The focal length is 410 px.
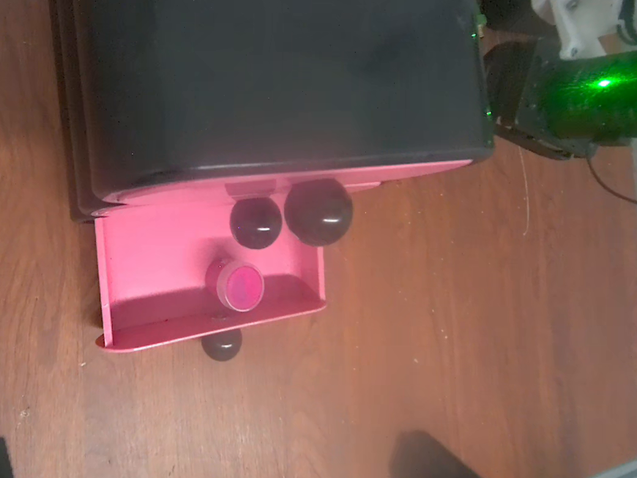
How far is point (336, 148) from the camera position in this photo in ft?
0.532

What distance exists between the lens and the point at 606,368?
2.117 ft

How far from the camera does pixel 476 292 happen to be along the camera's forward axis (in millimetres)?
508

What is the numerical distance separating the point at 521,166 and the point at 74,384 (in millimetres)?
532

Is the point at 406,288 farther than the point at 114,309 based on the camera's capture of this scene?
Yes

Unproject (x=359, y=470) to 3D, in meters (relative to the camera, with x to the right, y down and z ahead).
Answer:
(0.030, 0.194, 0.404)

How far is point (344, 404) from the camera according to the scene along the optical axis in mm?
397

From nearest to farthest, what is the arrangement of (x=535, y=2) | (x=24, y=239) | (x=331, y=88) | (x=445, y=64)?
(x=331, y=88) → (x=445, y=64) → (x=24, y=239) → (x=535, y=2)

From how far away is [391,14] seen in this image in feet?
0.596

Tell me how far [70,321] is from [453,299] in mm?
379

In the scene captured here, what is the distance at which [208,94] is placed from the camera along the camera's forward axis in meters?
0.132

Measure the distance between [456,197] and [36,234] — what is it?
41.7 cm

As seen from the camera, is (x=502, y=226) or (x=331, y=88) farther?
(x=502, y=226)

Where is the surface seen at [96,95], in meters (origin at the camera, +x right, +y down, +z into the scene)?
(-0.077, -0.047, 0.127)

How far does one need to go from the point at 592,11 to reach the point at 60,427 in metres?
0.502

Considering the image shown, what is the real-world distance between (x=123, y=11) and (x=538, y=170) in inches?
22.13

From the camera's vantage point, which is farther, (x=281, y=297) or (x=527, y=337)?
(x=527, y=337)

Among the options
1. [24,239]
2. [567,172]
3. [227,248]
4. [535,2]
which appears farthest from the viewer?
[567,172]

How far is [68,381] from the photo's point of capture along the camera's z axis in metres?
0.255

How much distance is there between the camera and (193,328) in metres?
0.276

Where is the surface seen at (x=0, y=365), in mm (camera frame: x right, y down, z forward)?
(-206, 80, 229)

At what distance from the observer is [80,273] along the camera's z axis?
26.2 cm

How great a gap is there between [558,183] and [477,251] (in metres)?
0.176
